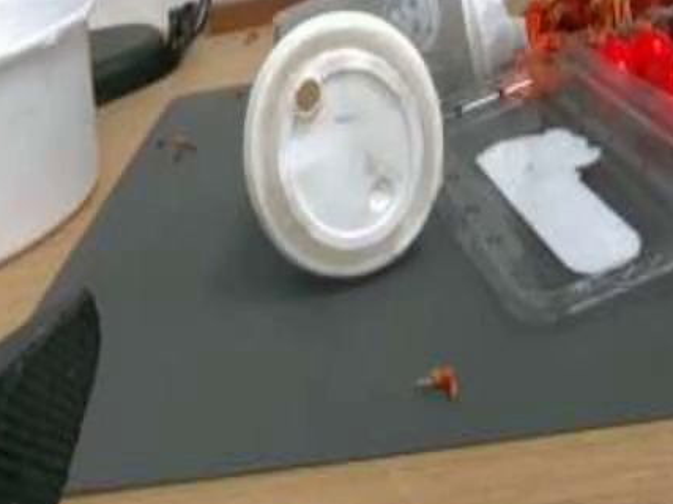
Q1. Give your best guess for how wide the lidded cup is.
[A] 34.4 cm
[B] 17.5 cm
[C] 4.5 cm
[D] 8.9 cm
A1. D

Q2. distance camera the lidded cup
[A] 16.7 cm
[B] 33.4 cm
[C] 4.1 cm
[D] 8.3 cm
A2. B

